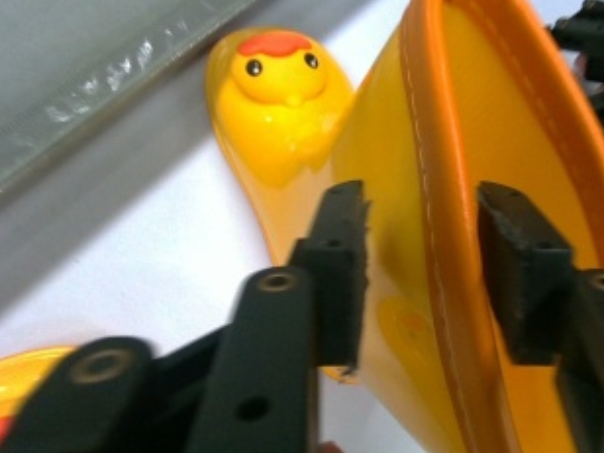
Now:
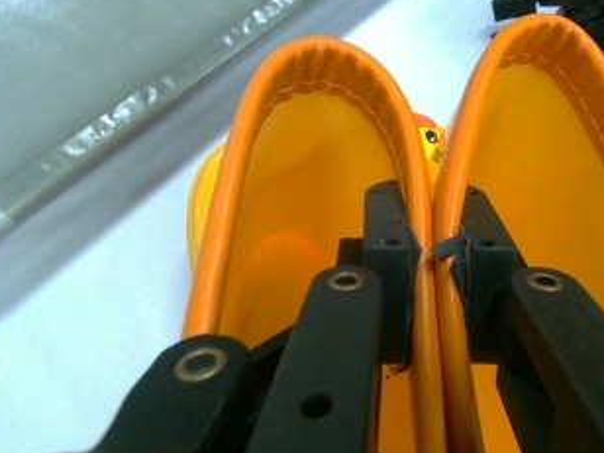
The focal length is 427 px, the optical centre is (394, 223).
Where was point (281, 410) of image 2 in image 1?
on the gripper
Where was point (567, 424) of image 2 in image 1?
on the gripper
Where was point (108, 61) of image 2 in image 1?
out of view
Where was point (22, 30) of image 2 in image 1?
out of view
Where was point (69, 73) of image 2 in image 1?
out of view
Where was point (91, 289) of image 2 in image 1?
out of view
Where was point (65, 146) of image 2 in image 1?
out of view
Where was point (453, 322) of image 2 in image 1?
moved
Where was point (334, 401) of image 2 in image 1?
on the gripper
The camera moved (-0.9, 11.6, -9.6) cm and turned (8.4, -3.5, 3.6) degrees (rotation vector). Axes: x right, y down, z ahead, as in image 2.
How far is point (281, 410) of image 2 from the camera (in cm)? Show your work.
Same point in image 1: it moves with the camera, so can't triangulate
Estimated depth ≈ 5.1 cm
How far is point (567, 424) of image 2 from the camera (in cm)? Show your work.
Same point in image 1: it moves with the camera, so can't triangulate
Estimated depth ≈ 5.7 cm
